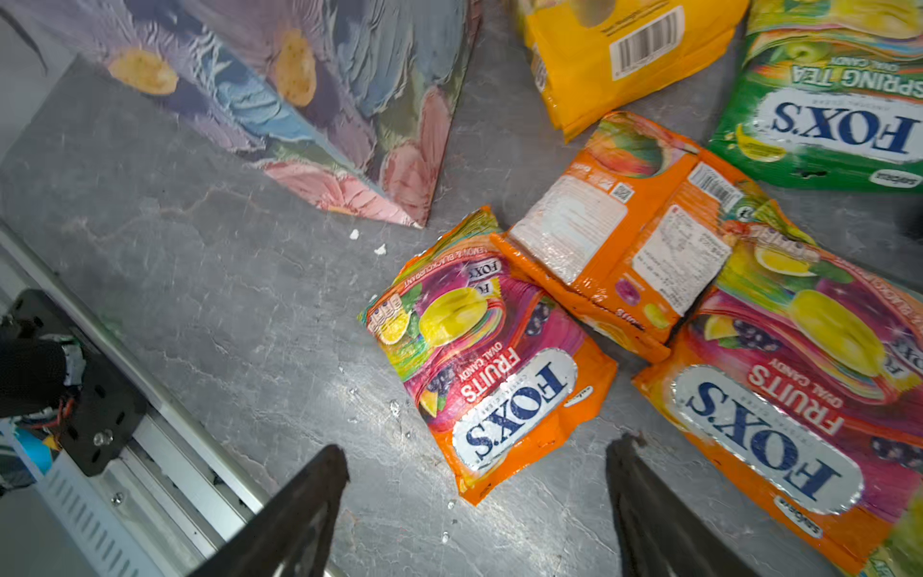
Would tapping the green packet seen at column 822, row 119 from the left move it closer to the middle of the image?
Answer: no
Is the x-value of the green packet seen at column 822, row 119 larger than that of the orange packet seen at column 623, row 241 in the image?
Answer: yes
